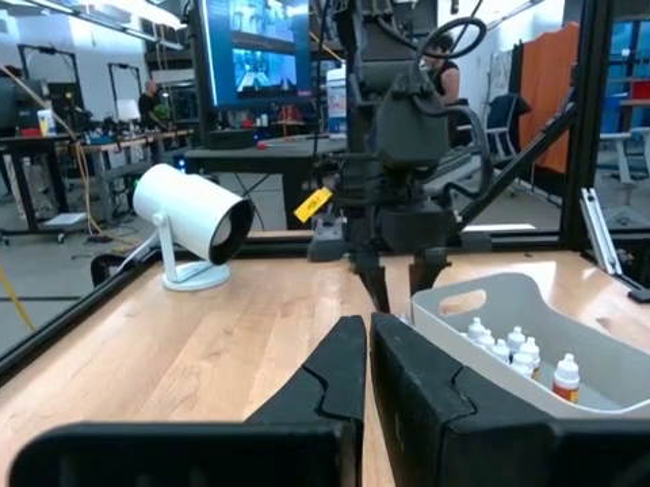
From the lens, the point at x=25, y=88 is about three hundred thirty-two centimetres away.
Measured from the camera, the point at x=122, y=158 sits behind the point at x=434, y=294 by three hundred forty centimetres.
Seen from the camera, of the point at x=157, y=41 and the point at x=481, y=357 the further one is the point at x=157, y=41.
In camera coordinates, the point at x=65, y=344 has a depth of fifty centimetres.
